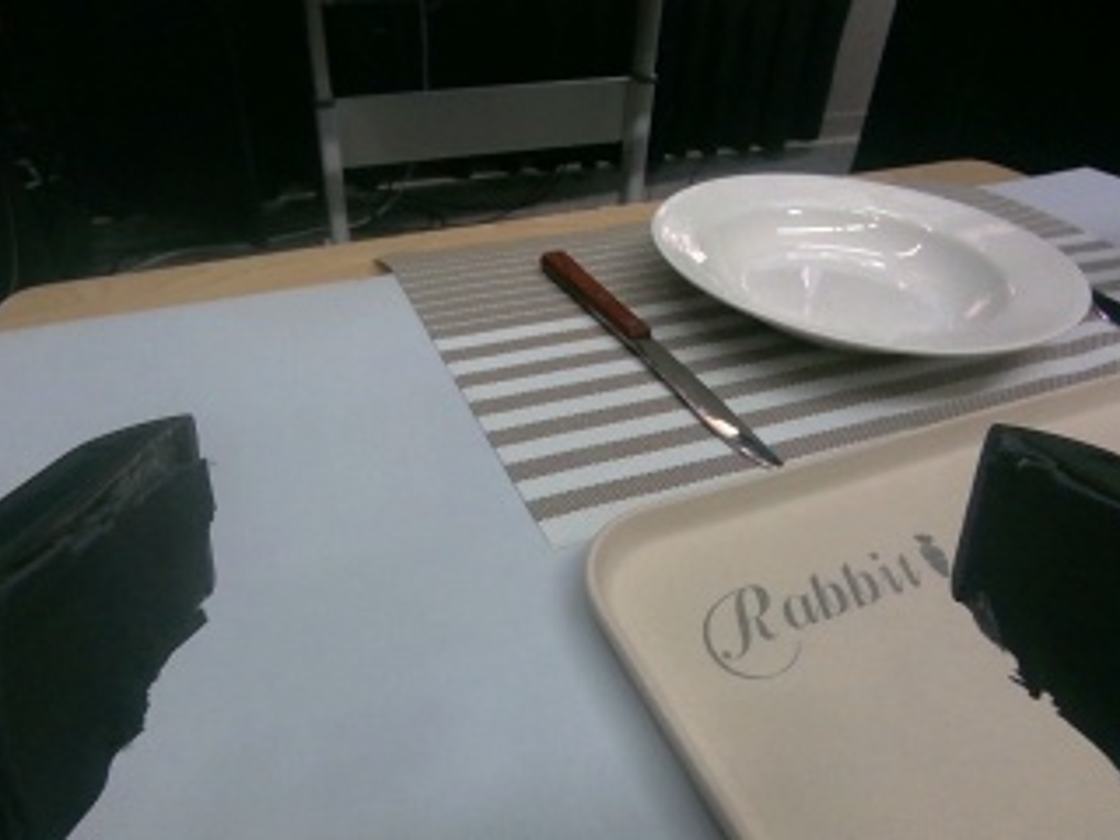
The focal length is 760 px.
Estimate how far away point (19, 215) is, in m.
1.250
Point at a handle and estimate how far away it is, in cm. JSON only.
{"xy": [568, 274], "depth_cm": 41.8}
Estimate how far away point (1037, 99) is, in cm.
108.9
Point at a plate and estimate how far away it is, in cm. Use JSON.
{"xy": [873, 267], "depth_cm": 43.8}
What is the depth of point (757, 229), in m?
0.451
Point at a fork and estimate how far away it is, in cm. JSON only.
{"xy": [1114, 313], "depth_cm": 41.4}
